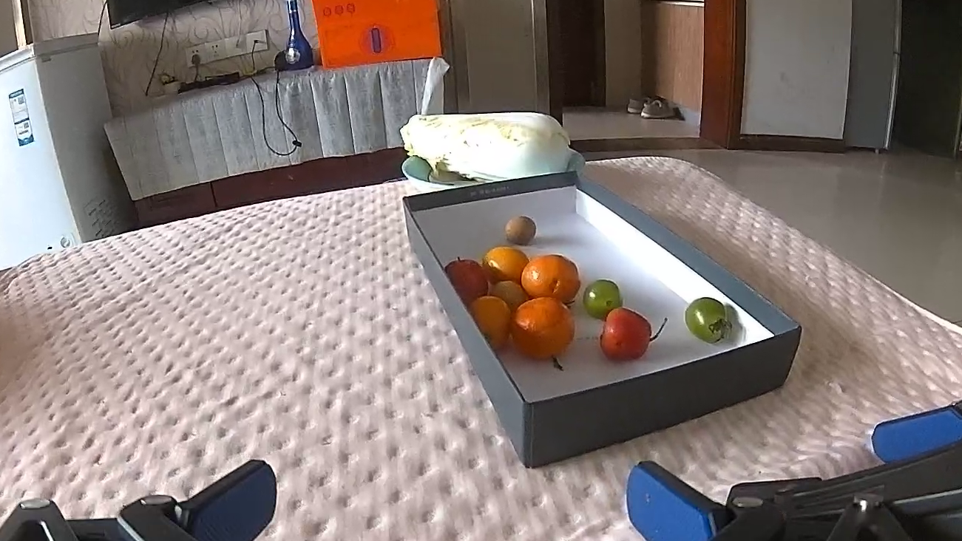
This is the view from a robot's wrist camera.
Pulled directly away from the camera, would the orange at (542, 323) lead the way ahead of the cabbage?
(1) yes
(2) no
2
Starting a slow upward pan at the bottom of the picture, which would a viewer see before the other: the cabbage or the orange at (542, 323)?
(1) the cabbage
(2) the orange
2
Does reaching the cabbage with the camera take a longer move than reaching the orange at (542, 323)?
(1) yes
(2) no
1
